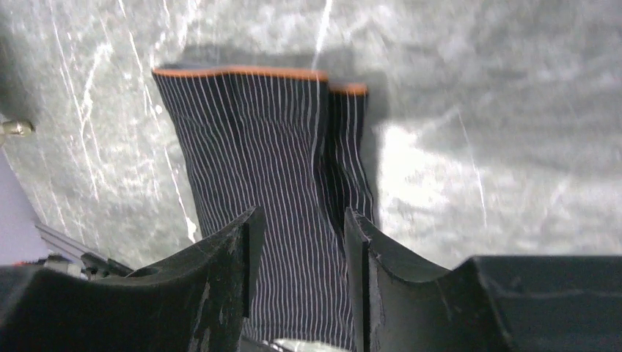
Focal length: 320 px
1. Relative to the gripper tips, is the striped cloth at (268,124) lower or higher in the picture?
Higher
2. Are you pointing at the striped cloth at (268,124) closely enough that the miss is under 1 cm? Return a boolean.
False
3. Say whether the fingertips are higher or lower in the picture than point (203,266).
Higher
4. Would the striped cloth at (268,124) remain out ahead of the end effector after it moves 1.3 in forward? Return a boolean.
True
